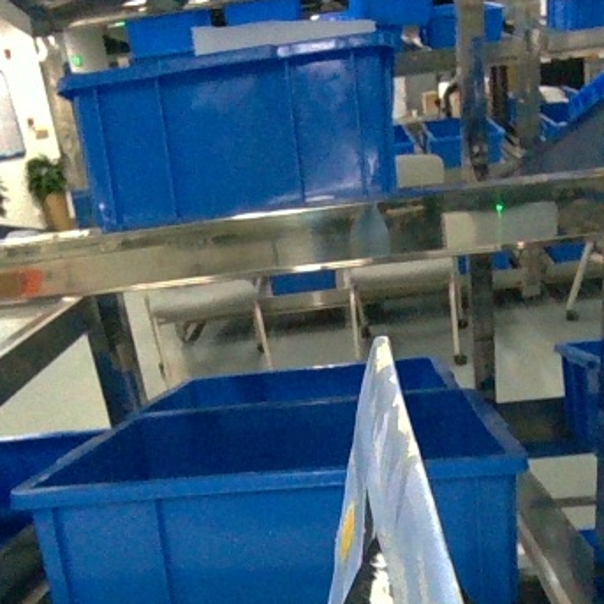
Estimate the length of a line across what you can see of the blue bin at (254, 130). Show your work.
Actual span ~ 32.6 cm
Edges: (84, 152), (390, 113)
Span in the image = sqrt((390 - 84)**2 + (152 - 113)**2) = 308 px
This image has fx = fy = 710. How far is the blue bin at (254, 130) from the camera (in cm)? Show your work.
Depth = focal length * actual span / span in the image = 710 * 32.6 / 308 = 75.1 cm
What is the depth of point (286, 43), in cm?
69.7
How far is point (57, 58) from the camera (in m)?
1.098
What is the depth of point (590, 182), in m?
0.447
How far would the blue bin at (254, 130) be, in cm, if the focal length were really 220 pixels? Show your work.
Depth = focal length * actual span / span in the image = 220 * 32.6 / 308 = 23.3 cm
